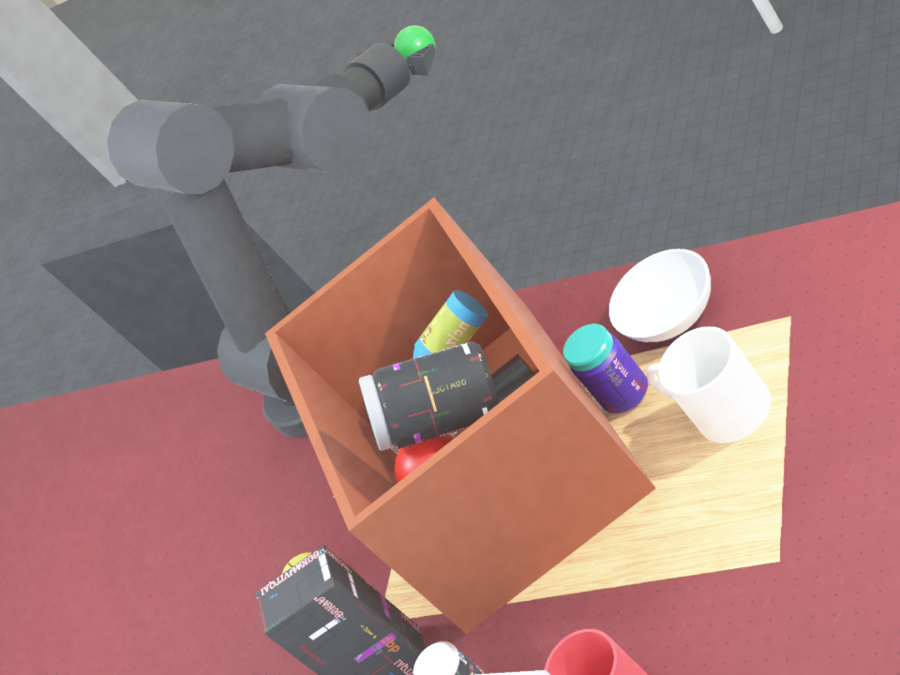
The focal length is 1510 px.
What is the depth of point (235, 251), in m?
1.882
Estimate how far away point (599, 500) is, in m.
1.597
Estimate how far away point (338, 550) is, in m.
1.839
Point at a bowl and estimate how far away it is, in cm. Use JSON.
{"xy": [661, 296], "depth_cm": 178.5}
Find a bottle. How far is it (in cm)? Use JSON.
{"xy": [452, 324], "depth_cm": 170.4}
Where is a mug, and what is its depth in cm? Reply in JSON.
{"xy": [721, 399], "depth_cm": 154.8}
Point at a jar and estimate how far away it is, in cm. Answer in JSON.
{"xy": [428, 396], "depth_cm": 154.5}
